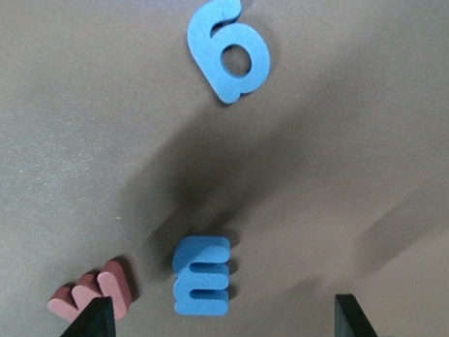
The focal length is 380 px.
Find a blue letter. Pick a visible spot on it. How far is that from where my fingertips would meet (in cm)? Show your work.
Where the fingertips would meet: at (225, 300), depth ≈ 16.4 cm
Blue letter: at (207, 46), depth ≈ 12.7 cm
Forward = object depth - fingertip depth = 12.7 - 16.4 = -3.7 cm
Right of the fingertips ≈ -0.4 cm
Down from the fingertips ≈ -9.9 cm
Straight-line distance = sqrt(forward^2 + right^2 + down^2) = sqrt((-3.7)^2 + (-0.4)^2 + (-9.9)^2) = 10.6 cm
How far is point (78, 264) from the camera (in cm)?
16.5
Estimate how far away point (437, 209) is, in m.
0.16
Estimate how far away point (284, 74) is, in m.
0.14
